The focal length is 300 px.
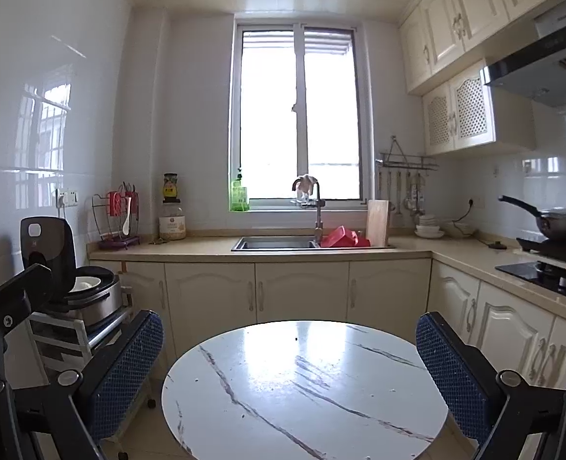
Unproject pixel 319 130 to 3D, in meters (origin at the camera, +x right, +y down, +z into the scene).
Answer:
(0.241, -0.665, 1.934)

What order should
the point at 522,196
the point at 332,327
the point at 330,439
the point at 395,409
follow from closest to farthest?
the point at 330,439 < the point at 395,409 < the point at 332,327 < the point at 522,196

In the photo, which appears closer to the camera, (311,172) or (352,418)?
(352,418)

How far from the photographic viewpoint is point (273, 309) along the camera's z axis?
4.316 ft

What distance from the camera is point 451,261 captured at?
3.816ft

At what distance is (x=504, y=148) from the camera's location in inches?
45.34

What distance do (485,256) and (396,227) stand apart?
759 millimetres

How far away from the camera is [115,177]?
5.196 feet

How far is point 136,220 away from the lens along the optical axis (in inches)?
59.31

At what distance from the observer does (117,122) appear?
155.6 cm

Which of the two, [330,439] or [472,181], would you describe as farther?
[472,181]

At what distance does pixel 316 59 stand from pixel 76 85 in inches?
62.18

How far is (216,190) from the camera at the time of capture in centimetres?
178.3

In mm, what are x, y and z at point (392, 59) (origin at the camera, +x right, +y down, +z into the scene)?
(773, -1206, 1790)

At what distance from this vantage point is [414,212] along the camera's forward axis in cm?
187.9

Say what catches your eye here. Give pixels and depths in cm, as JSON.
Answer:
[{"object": "table", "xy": [304, 402], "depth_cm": 46.0}]

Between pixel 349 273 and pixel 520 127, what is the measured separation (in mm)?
1116

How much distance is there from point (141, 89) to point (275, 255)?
1.31 meters
